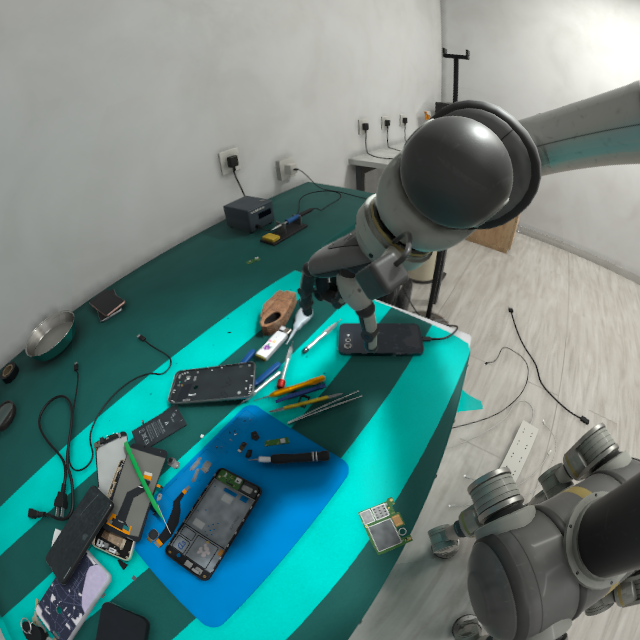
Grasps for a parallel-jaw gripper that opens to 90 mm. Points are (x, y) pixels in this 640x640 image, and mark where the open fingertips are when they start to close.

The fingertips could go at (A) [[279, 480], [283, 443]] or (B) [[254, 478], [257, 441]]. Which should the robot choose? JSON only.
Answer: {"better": "A", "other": "slips"}

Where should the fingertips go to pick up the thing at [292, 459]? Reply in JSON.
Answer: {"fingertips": [[294, 449], [294, 471]]}

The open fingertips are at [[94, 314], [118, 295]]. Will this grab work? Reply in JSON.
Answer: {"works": true}

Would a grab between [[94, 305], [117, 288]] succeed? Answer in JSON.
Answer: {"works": false, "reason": "finger_hits_object"}

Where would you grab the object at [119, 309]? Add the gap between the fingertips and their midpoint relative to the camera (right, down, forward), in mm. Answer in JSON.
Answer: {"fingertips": [[95, 315], [120, 296]], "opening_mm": 90, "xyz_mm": [-567, -38, 714]}

